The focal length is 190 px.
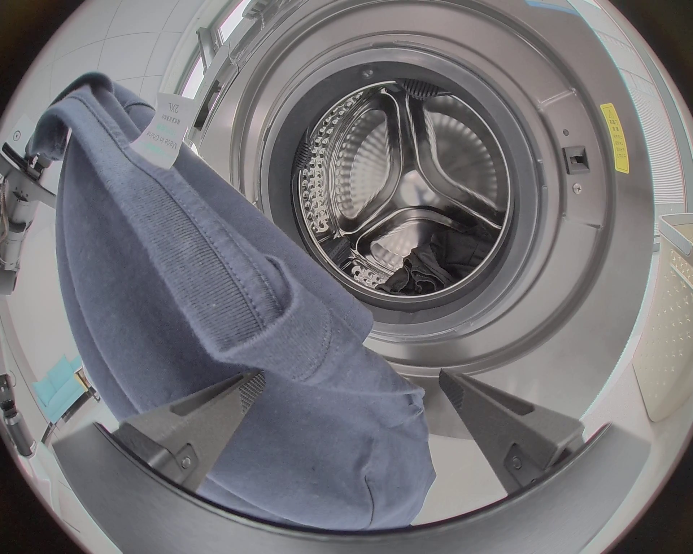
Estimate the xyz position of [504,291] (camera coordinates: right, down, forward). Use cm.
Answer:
(14.1, 1.4, 13.9)

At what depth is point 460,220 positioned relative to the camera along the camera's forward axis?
0.36 metres

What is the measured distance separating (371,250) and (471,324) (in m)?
0.38

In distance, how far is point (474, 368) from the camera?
18.5cm

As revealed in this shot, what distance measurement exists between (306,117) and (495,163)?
1.214 ft

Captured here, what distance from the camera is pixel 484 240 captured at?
0.841 ft

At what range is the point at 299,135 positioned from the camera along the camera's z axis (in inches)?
8.22

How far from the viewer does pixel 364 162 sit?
429 mm

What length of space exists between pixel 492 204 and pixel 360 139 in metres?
0.34

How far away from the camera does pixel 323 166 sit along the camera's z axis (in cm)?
45.2

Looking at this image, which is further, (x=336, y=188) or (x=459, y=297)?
(x=336, y=188)

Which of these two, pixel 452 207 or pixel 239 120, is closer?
pixel 239 120

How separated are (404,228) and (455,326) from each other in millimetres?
316

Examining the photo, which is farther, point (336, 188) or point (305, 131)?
point (336, 188)

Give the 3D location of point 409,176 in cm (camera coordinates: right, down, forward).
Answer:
(13.6, -22.1, 37.3)

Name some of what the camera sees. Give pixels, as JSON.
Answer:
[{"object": "blue garment", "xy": [216, 303]}]

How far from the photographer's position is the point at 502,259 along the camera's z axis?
6.05 inches

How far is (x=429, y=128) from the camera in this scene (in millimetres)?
316
